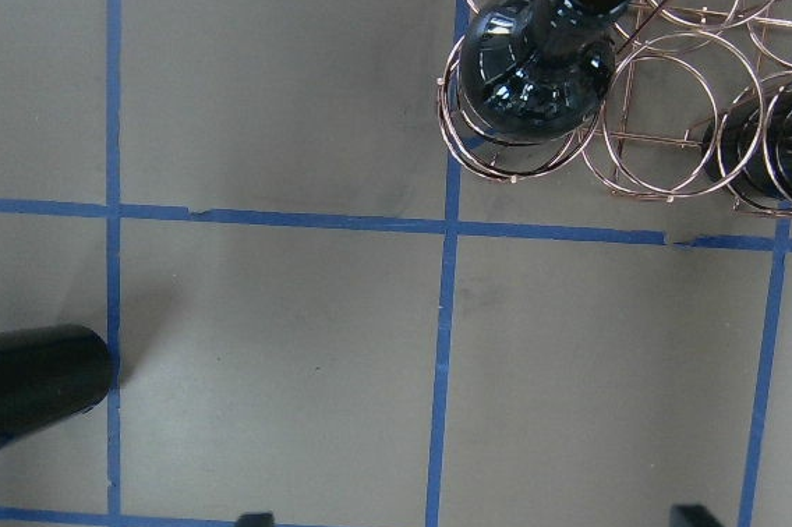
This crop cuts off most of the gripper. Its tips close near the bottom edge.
Query: What distance along the pointing axis separates the jaws from the basket at pixel (667, 162)?
Result: 31.4 centimeters
Query: Let me know the depth of the held bottle at pixel (25, 385).
Result: 37.8 centimeters
Query: In the wrist camera's image, what's the vertical gap between the basket at pixel (667, 162) and the gripper's pointing direction?
Result: up: 11.1 centimeters
